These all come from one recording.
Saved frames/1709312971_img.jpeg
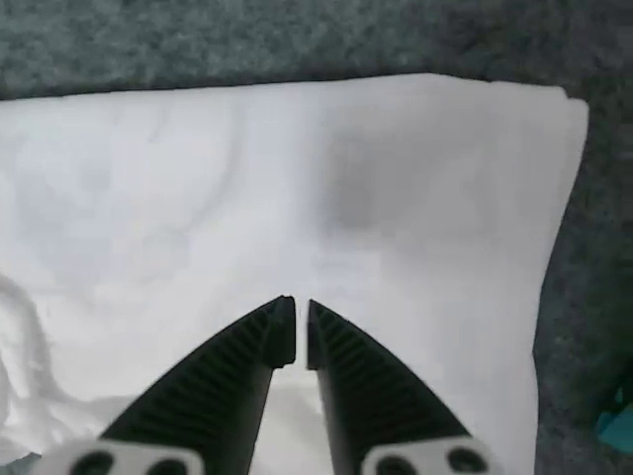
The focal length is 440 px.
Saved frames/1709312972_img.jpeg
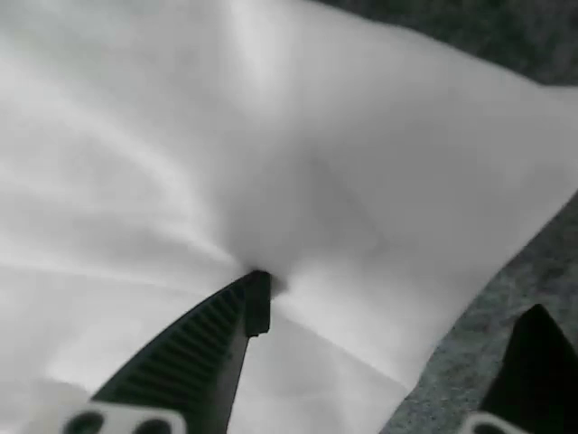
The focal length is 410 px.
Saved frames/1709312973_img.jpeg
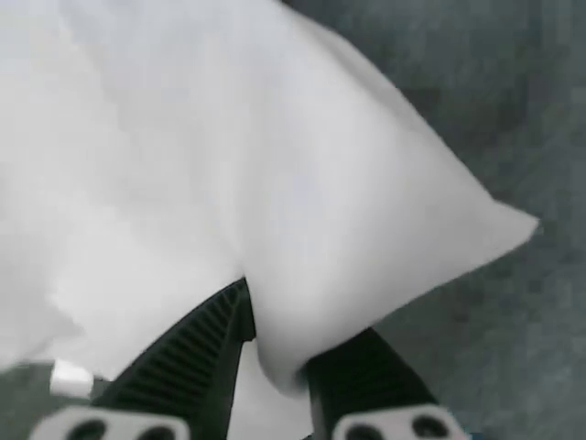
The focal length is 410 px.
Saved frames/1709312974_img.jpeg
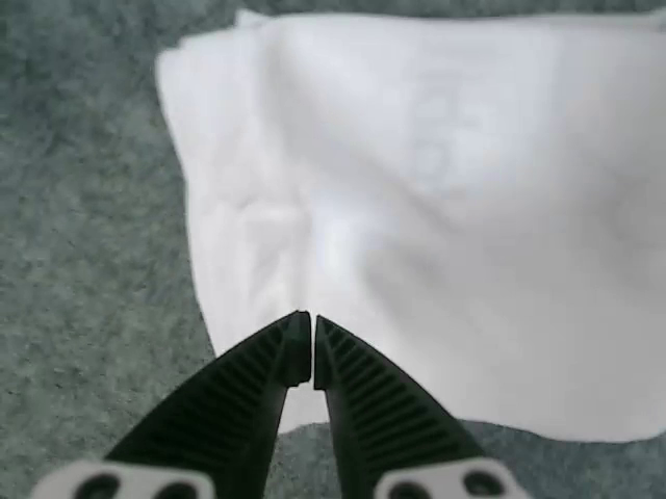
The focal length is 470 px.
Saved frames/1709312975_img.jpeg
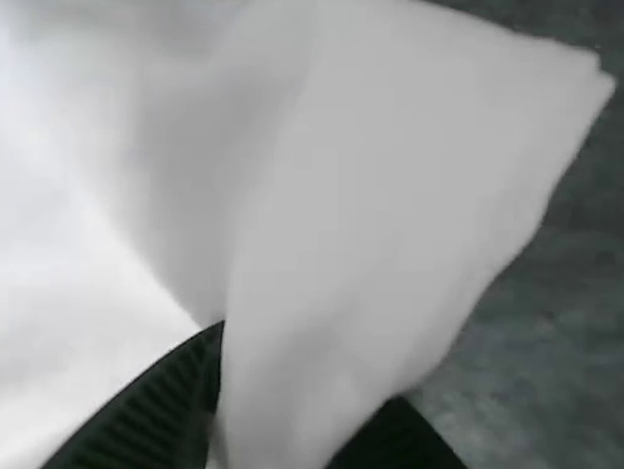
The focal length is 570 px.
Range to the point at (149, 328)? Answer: Estimated at 5.6 inches.
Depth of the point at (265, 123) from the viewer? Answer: 5.0 inches.
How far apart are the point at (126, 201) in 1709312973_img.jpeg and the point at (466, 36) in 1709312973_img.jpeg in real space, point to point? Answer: The distance is about 5.3 inches.
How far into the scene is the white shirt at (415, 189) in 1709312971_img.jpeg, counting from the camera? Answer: That's 5.9 inches.
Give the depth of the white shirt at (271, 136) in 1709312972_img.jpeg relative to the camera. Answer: Its depth is about 3.8 inches.
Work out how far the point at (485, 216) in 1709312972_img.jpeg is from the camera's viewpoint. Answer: The point at (485, 216) in 1709312972_img.jpeg sits about 4.3 inches away.
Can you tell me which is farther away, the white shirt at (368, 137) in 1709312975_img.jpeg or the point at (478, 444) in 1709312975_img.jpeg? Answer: The point at (478, 444) in 1709312975_img.jpeg is more distant.
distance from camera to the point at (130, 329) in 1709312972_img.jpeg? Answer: Estimated at 5.5 inches.
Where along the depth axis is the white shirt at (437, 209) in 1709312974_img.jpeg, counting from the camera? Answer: Depth: 6.3 inches.
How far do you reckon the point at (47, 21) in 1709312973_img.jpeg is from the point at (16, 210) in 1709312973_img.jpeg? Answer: Estimated: 2.7 inches.
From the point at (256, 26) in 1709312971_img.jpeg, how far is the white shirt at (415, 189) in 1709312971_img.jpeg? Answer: 2.9 inches or so.
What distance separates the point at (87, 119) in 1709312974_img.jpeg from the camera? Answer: About 5.9 inches.
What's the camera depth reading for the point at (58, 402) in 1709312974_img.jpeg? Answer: It's about 7.6 inches away.
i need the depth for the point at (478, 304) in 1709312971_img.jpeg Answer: The point at (478, 304) in 1709312971_img.jpeg sits about 6.1 inches away.
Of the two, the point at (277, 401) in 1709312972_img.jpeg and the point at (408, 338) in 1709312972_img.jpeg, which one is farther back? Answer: The point at (277, 401) in 1709312972_img.jpeg is deeper.
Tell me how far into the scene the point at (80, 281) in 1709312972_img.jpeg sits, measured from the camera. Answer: The depth is 5.0 inches.
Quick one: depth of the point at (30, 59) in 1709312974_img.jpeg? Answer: Roughly 5.6 inches from the viewpoint.
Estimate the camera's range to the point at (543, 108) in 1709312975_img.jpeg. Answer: Around 4.6 inches.
